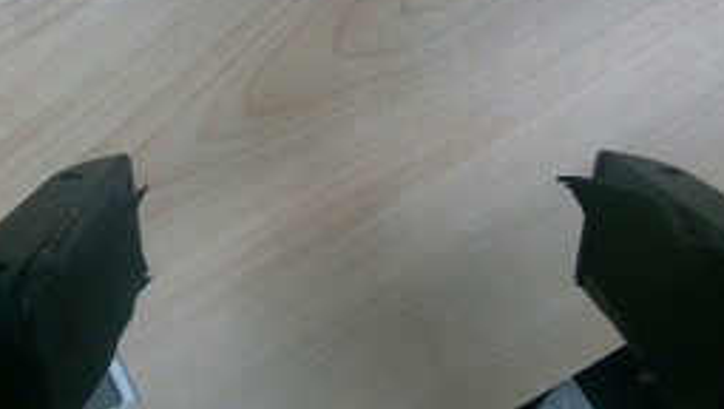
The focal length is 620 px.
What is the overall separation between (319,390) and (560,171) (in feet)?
0.334

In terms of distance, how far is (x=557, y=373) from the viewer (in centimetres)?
20.8

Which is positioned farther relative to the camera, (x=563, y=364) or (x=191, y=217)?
(x=563, y=364)

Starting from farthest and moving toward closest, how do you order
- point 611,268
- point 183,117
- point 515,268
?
point 515,268 > point 183,117 > point 611,268

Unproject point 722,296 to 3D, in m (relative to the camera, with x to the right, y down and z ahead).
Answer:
(0.044, 0.011, 0.078)

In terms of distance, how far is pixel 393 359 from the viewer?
7.82 inches

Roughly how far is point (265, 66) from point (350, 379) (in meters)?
0.101

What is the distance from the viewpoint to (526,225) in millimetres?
194

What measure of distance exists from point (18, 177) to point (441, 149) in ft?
0.399

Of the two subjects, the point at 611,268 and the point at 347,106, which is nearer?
the point at 611,268

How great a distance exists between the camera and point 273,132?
0.176 metres

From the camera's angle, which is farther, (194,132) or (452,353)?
(452,353)

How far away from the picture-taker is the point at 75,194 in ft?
0.283

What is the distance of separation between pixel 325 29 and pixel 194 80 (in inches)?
1.53

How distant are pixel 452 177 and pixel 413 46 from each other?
0.040 m

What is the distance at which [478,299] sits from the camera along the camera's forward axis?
198 mm

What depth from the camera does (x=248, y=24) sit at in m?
0.167

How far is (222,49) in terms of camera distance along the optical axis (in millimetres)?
168

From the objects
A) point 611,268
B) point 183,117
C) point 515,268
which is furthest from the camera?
point 515,268

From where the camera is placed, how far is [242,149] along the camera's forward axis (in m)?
0.175

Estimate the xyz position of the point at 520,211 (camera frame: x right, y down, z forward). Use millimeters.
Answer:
(48, 2, 193)

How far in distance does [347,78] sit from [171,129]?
0.052 m

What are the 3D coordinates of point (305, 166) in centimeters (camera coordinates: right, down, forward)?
(-1.7, -1.1, 17.9)
